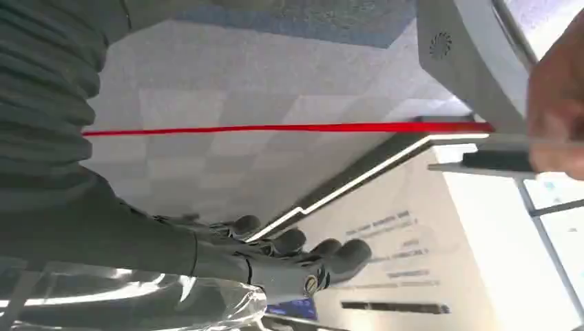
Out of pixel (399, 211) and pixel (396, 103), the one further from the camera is pixel (399, 211).
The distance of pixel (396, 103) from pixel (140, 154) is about 2.22 meters.
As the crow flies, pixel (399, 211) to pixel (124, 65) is 2.93 meters.
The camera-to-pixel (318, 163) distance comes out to 3.73 meters.
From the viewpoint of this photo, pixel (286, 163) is 3.46 meters away.
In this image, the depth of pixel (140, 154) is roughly 2.44 meters.
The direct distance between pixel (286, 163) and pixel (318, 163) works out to 0.48 meters.
